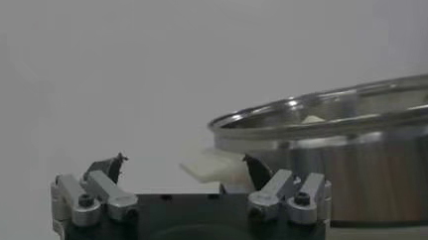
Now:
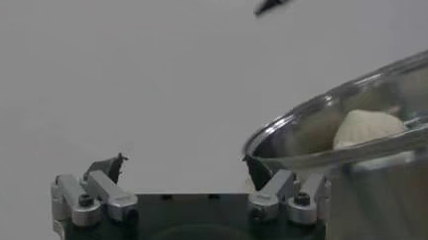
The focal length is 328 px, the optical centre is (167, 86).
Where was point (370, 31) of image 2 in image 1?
[345, 60]
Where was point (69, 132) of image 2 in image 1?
[48, 82]
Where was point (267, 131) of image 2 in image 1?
[234, 117]
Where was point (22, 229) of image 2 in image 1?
out of view
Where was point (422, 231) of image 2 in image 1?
[335, 201]
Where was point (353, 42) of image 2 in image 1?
[327, 66]
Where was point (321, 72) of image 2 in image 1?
[292, 86]
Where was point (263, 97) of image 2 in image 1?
[236, 95]
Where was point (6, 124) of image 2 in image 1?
out of view
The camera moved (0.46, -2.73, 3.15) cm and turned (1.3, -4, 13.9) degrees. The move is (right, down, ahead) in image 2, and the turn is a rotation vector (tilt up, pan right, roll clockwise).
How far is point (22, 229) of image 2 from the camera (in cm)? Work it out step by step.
Same point in image 1: out of view, so can't triangulate
Depth by eye ≈ 57.4 cm
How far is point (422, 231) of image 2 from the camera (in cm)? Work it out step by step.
Same point in image 1: (335, 201)
Lens distortion: small
Without the rotation = (335, 201) rotated by (-1.3, 4, -13.9) degrees = (391, 166)
Disparity in y = 166 − 231 = -65 px
Pixels from centre = 166 − 86 = 80 px
Depth = (focal length × move down − pixels from centre × move ahead) / disparity = (328 × (-2.73) − 80 × 3.15) / (-65) = (-895.44 − 252) / (-65) = -1147.44 / (-65) = 17.7 cm
